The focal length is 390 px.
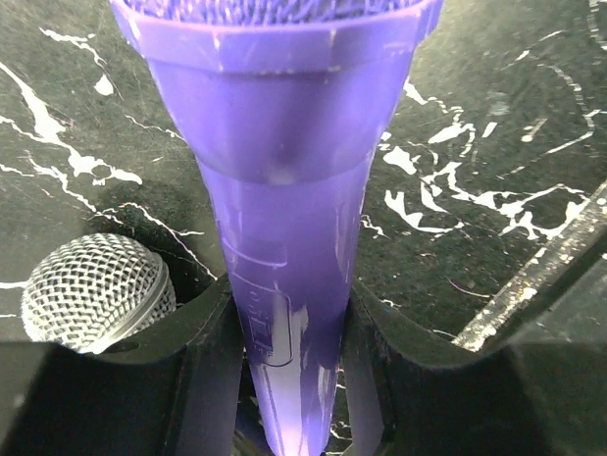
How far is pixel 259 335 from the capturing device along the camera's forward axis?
85 mm

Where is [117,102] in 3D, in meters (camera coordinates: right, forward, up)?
(-0.065, 0.133, 0.044)

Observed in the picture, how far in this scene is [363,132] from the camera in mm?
62

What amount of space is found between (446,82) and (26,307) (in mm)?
166

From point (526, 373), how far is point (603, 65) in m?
0.159

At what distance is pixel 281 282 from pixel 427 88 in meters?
0.096

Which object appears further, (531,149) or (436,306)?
(436,306)

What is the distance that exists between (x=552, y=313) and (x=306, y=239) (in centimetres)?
19.4

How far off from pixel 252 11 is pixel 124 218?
125 mm

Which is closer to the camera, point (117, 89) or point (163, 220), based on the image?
point (117, 89)

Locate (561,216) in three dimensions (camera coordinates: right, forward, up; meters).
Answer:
(0.116, 0.173, 0.005)

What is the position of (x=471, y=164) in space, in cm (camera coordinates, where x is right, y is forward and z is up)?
(6.8, 15.7, 2.6)

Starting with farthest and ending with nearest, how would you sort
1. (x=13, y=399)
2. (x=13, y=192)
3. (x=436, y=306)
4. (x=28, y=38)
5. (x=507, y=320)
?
(x=507, y=320) → (x=436, y=306) → (x=13, y=192) → (x=28, y=38) → (x=13, y=399)

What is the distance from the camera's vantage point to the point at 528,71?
140 millimetres

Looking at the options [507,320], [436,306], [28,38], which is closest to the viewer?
[28,38]

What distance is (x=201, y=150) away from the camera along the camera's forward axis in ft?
0.214

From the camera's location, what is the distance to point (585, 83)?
144 mm

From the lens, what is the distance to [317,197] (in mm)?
70

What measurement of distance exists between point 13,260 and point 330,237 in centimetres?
15.2

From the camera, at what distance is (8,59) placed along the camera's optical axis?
123 mm

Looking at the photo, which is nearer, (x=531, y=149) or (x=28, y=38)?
(x=28, y=38)

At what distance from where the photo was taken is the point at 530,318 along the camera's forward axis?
0.698 ft

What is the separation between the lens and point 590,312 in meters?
0.211
